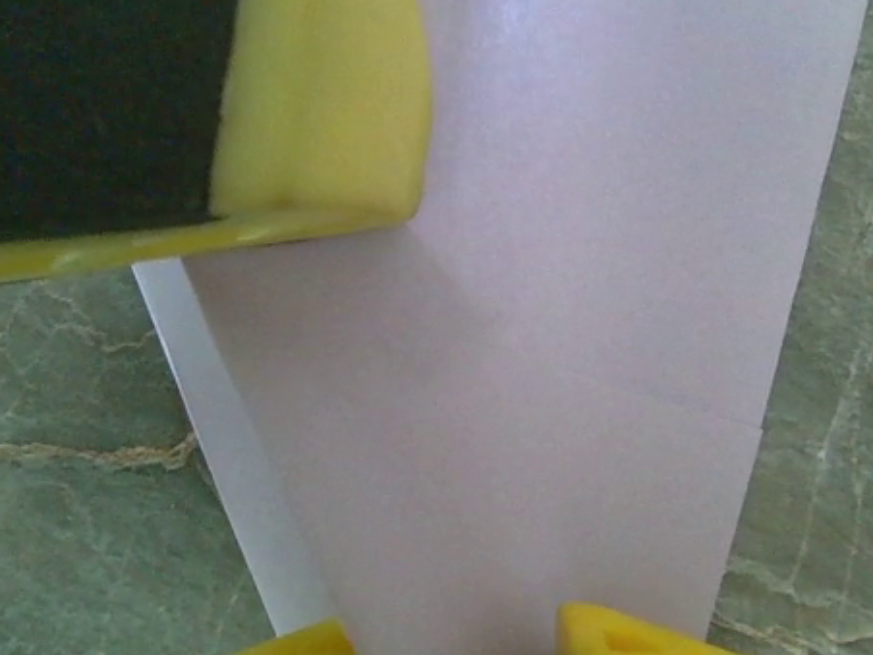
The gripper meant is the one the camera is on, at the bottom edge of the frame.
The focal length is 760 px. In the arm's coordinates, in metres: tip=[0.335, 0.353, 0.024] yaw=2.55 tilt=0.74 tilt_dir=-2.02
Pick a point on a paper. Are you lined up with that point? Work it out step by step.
Paper: pixel (505, 395)
Spot straight below the gripper: (487, 639)
Offset right in the picture ≈ 0.002 m
Offset up in the picture ≈ 0.031 m
Picture right, in the arm's axes = (cos(yaw), sin(yaw)) = (cos(2.55), sin(2.55)) = (-0.830, 0.558)
Picture up, in the arm's axes = (-sin(yaw), cos(yaw)) = (-0.558, -0.830)
Move = offset right × picture right + offset up × picture up = 0.002 × (-0.830, 0.558) + 0.031 × (-0.558, -0.830) = (-0.019, -0.025) m
New position = tip + move = (0.335, 0.353) + (-0.019, -0.025) = (0.316, 0.328) m
Distance to move = √((-0.019)² + (-0.025)²) = 0.031 m
Lined up (within 0.02 m)? 0.031 ≥ 0.02, so no
